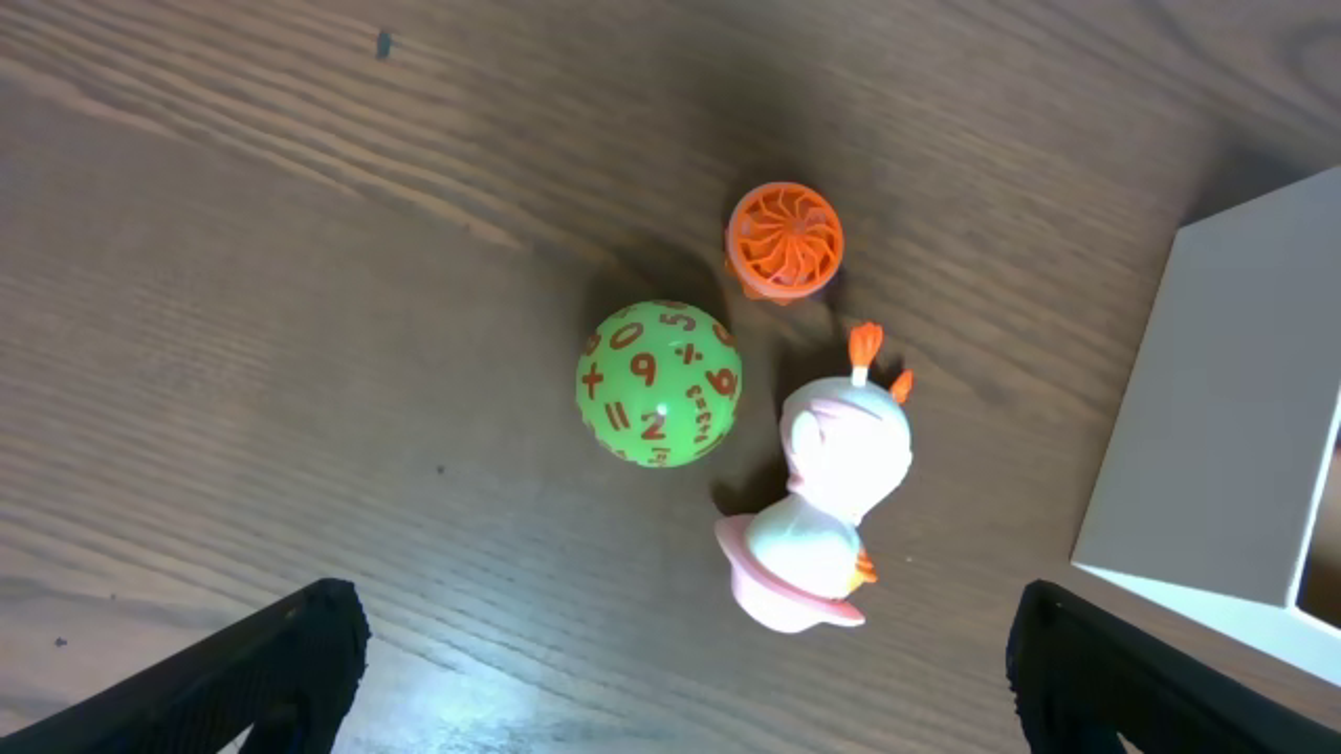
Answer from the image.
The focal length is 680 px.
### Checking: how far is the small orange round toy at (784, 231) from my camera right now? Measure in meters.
0.296 m.

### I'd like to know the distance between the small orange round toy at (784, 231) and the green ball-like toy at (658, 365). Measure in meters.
0.097 m.

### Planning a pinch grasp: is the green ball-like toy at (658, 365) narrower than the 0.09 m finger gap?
Yes.

